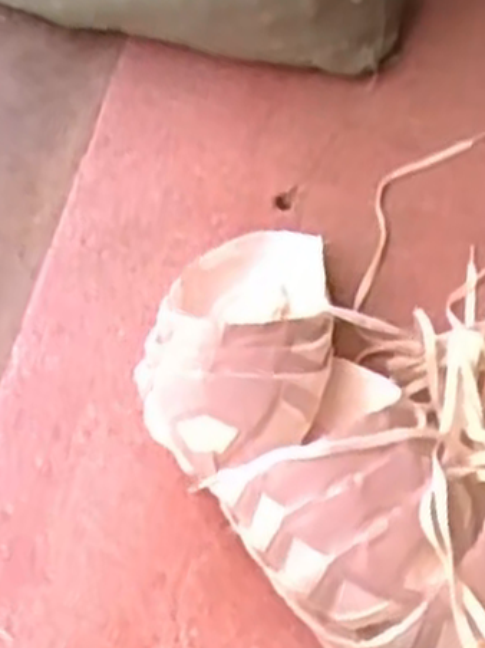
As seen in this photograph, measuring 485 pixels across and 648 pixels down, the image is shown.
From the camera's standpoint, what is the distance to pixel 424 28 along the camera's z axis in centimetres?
120.0

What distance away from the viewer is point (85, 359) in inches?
40.90

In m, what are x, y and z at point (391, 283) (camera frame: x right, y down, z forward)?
(0.143, -0.039, 1.064)

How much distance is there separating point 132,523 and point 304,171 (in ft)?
1.263

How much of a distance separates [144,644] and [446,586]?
0.878 ft

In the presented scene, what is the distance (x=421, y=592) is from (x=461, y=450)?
0.431ft

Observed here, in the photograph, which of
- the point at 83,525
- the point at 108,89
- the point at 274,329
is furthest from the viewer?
the point at 108,89

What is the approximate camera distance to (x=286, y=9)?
3.585 ft

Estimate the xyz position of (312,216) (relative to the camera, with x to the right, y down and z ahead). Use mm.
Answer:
(69, -106, 1088)

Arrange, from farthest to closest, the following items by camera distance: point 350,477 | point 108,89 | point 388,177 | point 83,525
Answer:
1. point 108,89
2. point 388,177
3. point 83,525
4. point 350,477

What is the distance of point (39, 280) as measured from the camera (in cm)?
111.8

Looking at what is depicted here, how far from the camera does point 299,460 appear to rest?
2.556 feet

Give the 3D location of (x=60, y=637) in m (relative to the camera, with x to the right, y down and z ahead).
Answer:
(-0.140, 0.240, 0.909)

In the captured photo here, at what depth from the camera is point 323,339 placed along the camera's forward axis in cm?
87.4

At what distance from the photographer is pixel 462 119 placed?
114.6cm

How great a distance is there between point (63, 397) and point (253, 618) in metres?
0.258

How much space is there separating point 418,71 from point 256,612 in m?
0.593

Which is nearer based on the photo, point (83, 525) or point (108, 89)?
point (83, 525)

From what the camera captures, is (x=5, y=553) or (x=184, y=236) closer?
(x=5, y=553)

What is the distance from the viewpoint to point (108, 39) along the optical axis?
1248mm

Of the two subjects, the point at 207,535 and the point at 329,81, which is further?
the point at 329,81

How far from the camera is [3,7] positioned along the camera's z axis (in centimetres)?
131.3

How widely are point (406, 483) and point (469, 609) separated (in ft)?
0.298
